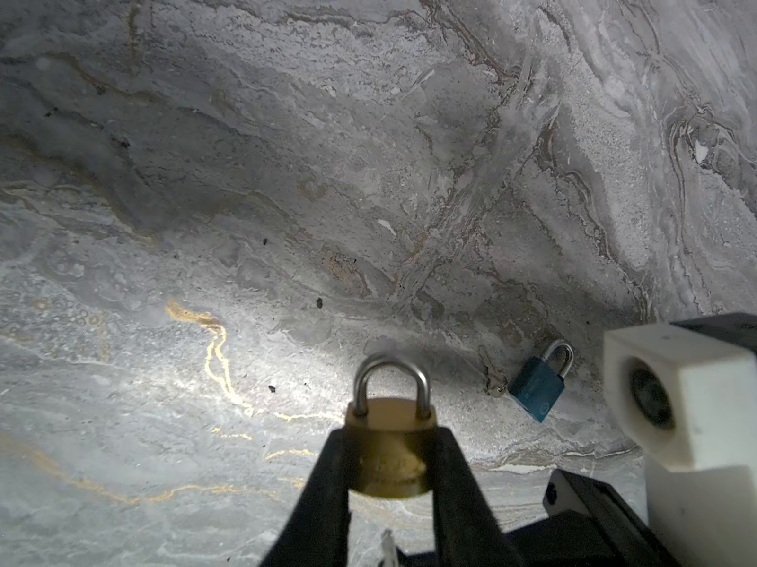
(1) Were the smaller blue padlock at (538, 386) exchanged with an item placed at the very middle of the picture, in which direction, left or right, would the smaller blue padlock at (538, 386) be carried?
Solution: Left.
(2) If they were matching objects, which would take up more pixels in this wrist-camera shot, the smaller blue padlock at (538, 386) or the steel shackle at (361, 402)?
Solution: The steel shackle.
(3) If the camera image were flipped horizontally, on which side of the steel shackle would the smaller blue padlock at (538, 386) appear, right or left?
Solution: Left.
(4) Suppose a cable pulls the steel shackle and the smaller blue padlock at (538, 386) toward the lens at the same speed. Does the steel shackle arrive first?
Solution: Yes.
